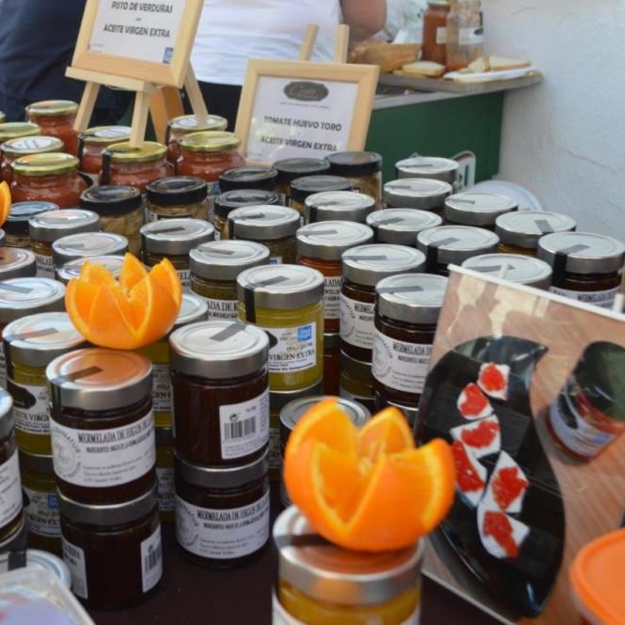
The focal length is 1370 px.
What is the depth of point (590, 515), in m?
0.836
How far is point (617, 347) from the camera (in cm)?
82.9
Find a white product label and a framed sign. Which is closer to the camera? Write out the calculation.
White product label: at (103, 453), depth ~ 90.0 cm
Framed sign: at (304, 108), depth ~ 162.6 cm
Comparison: 90.0 < 162.6
Closer to the camera: white product label
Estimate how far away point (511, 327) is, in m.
0.880
